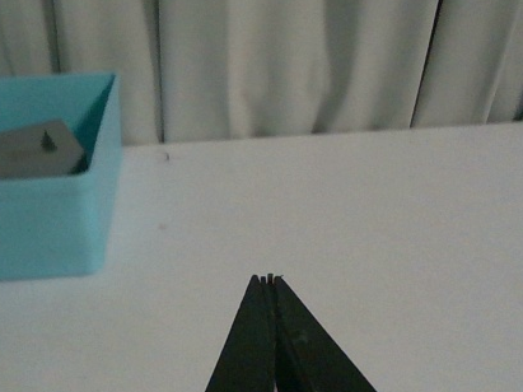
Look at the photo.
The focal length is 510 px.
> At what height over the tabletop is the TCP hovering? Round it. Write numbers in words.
Twenty-three centimetres
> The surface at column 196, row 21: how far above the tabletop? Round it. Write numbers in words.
Fifteen centimetres
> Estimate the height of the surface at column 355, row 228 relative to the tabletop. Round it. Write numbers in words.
Zero centimetres
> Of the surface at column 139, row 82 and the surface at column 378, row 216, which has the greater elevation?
The surface at column 139, row 82
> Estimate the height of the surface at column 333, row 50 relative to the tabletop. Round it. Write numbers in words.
Ten centimetres
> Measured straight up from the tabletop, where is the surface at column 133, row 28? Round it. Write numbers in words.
Fourteen centimetres
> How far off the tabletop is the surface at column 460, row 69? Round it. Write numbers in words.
Eight centimetres
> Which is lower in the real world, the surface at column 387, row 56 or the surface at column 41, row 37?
The surface at column 387, row 56
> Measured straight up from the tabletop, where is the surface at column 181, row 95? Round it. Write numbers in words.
Six centimetres
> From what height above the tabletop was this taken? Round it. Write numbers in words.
Thirty centimetres
